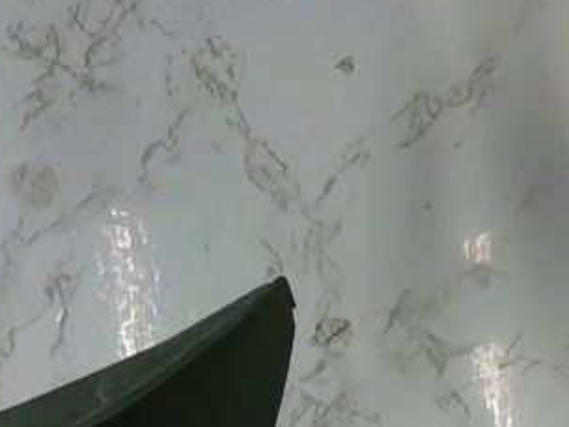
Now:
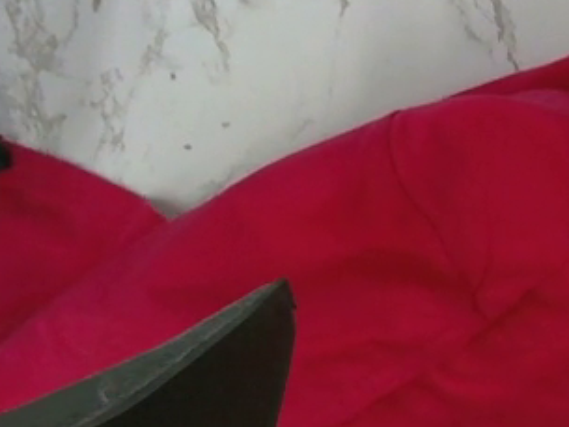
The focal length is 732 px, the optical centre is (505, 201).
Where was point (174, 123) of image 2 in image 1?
out of view
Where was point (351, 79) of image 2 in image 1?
out of view
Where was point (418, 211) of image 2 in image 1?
out of view
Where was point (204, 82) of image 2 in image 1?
out of view
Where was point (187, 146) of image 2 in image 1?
out of view
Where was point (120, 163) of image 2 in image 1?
out of view
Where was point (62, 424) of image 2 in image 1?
on the gripper
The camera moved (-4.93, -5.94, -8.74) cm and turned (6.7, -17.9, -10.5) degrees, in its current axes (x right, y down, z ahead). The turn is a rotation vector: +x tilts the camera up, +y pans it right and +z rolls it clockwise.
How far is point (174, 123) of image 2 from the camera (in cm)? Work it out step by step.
In image 1: out of view, so can't triangulate
Depth by eye ≈ 36.2 cm
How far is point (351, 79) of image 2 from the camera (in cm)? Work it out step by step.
In image 1: out of view, so can't triangulate
Depth by eye ≈ 34.9 cm
